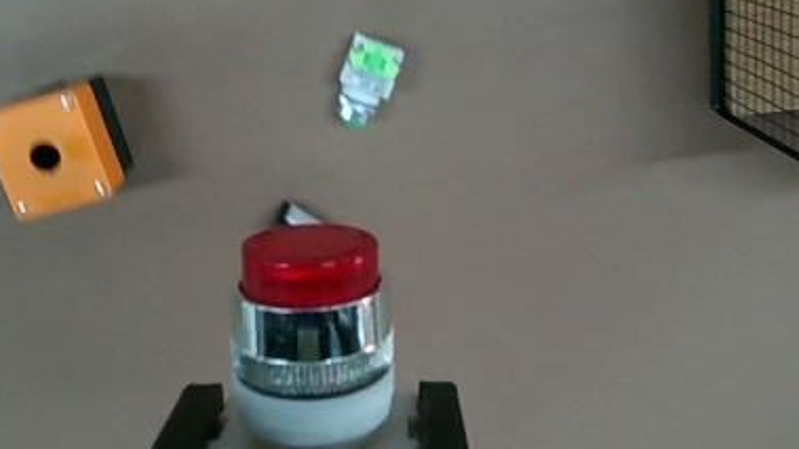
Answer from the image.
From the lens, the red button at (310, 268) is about 132mm away.
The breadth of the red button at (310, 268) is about 22mm.
